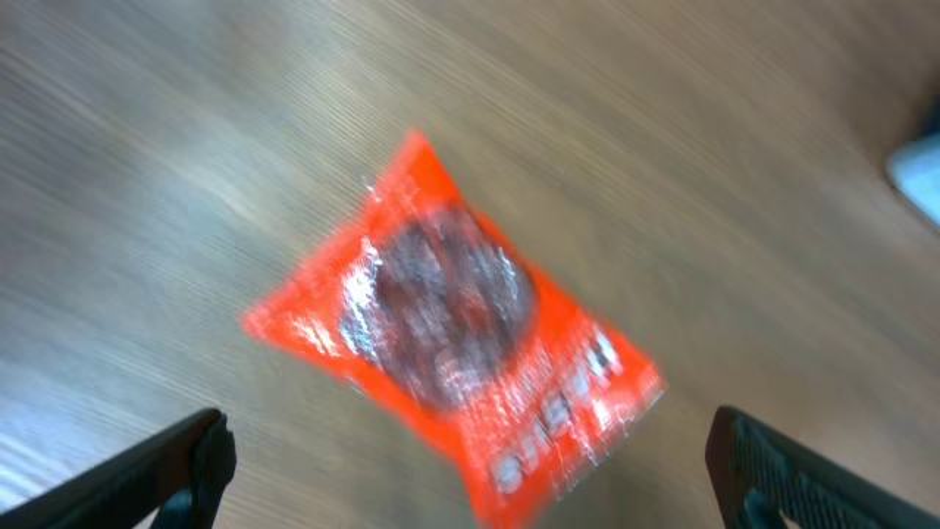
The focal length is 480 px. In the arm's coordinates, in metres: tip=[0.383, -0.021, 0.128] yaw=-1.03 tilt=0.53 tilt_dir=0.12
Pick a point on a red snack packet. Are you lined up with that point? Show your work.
Red snack packet: at (416, 309)
Going straight down, the gripper lands at: (400, 340)
Gap right in the image ≈ 0.007 m
Gap up in the image ≈ 0.016 m
Image right, in the arm's axes = (cos(yaw), sin(yaw)) = (cos(-1.03), sin(-1.03)) = (0.515, -0.857)
Image up, in the arm's axes = (-sin(yaw), cos(yaw)) = (0.857, 0.515)
Move = gap right × image right + gap up × image up = 0.007 × (0.515, -0.857) + 0.016 × (0.857, 0.515) = (0.017, 0.002) m
Target = tip + move = (0.383, -0.021) + (0.017, 0.002) = (0.400, -0.019) m
Distance to move = √(0.017² + 0.002²) = 0.017 m
Lined up (within 0.02 m)? 0.017 < 0.02, so yes
